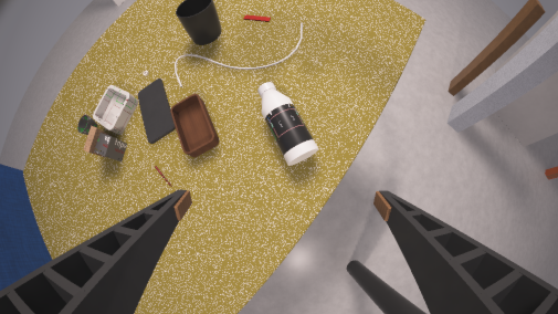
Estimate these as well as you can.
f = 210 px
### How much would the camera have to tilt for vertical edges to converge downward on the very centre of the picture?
13°.

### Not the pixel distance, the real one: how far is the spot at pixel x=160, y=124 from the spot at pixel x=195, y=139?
3 inches.

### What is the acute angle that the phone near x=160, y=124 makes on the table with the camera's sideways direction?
61°.

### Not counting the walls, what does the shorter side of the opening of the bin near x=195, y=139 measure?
2 inches.

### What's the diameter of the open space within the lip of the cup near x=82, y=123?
2 inches.

